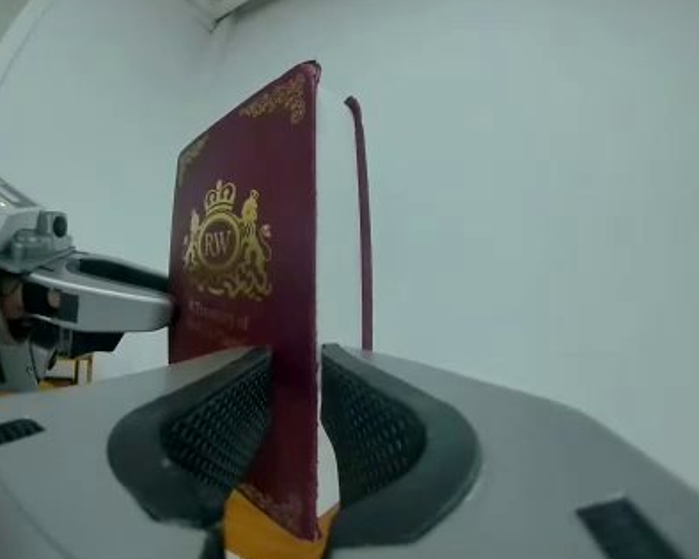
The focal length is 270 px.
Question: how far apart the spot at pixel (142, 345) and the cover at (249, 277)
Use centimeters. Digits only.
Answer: 131.1

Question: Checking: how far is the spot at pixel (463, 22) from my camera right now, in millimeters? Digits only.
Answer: 654

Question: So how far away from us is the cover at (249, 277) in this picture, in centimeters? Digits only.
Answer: 12.0

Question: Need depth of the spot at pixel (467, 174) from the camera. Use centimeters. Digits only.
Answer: 69.1

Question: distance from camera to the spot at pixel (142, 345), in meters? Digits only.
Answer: 1.029

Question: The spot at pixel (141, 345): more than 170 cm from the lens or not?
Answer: no

